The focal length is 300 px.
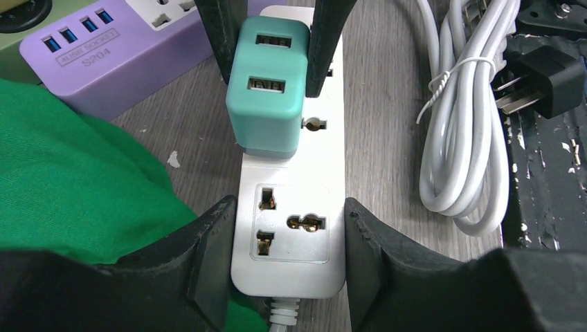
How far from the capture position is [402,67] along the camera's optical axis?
205 mm

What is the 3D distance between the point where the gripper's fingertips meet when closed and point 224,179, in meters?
0.043

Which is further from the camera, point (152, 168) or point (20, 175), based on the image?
point (152, 168)

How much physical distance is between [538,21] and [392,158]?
0.160 meters

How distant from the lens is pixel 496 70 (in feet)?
0.605

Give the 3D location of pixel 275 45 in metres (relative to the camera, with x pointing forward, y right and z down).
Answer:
(0.103, -0.006, -0.042)

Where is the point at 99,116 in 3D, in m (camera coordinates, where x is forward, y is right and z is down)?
(0.169, -0.111, -0.029)

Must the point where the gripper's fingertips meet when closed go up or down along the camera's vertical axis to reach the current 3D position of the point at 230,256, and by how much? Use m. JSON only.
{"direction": "down", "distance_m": 0.020}

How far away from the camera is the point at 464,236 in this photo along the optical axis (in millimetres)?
165

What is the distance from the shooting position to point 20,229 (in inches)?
4.54

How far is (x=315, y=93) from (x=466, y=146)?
74 millimetres

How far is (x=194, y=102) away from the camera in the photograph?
18.5 centimetres

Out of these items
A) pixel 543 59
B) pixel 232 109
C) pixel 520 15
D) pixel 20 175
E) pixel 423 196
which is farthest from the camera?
pixel 520 15

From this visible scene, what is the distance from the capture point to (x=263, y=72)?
99 mm

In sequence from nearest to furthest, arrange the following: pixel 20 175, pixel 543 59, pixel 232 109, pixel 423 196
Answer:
pixel 232 109 → pixel 20 175 → pixel 423 196 → pixel 543 59

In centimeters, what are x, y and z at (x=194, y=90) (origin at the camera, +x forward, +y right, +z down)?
(18.8, -6.2, -4.9)

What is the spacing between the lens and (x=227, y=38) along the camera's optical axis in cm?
10.0

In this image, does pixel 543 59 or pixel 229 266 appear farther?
pixel 543 59

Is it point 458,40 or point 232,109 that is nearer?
point 232,109

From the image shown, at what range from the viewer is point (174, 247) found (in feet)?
0.273

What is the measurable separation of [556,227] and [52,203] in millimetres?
254

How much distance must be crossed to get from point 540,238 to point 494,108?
8.3 cm

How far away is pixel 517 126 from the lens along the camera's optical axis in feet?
0.633

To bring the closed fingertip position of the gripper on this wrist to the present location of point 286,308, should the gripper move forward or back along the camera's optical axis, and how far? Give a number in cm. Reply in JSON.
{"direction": "back", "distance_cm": 1.8}

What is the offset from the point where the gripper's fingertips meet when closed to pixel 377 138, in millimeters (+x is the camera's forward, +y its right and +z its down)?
(35, 54, -36)

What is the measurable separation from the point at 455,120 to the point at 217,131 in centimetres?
13.0
